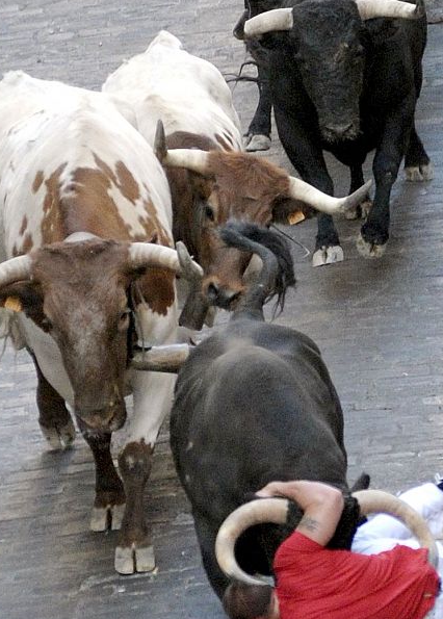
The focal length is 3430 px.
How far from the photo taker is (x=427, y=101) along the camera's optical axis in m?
28.7

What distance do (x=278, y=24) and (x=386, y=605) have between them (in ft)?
35.5

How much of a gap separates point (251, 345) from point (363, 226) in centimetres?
899

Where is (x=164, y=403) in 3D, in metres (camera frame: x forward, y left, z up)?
(18.48, 0.31, -0.50)

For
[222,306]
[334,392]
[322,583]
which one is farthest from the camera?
[222,306]

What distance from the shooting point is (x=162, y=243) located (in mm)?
18709

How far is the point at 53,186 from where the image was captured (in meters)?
18.3

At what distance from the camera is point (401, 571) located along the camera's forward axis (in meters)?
13.8

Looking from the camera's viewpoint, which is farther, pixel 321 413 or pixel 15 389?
pixel 15 389

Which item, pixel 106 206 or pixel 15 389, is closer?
pixel 106 206

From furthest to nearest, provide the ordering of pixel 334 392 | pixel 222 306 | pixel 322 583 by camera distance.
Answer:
pixel 222 306 → pixel 334 392 → pixel 322 583

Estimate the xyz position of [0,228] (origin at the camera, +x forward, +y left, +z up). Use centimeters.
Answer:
(2006, 129, 47)

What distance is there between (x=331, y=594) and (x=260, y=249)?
3230mm

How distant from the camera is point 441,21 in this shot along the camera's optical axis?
1134 inches

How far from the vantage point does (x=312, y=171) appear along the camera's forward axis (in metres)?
24.4

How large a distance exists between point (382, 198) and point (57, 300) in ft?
23.9

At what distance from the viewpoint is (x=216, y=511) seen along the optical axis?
14793mm

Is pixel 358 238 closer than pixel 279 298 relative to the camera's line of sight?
No

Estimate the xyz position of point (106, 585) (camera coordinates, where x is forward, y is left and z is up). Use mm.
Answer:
(18232, 610, -1463)

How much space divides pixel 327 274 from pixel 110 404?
24.2ft

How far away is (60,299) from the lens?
17.0 meters

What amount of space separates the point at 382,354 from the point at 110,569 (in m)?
3.90

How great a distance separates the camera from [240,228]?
16.7 meters
